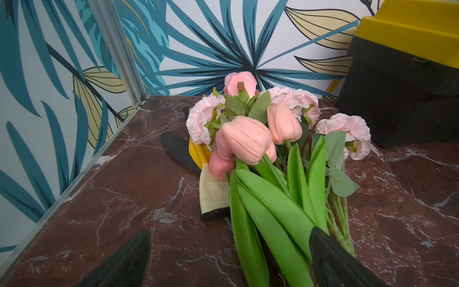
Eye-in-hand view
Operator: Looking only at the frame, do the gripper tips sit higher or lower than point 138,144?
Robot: Lower.
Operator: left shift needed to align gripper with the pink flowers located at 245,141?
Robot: No.
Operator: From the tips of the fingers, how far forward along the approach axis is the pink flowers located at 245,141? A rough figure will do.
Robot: 6 cm.
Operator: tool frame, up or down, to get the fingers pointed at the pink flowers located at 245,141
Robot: Up.
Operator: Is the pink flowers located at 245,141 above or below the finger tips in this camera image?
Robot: Above.
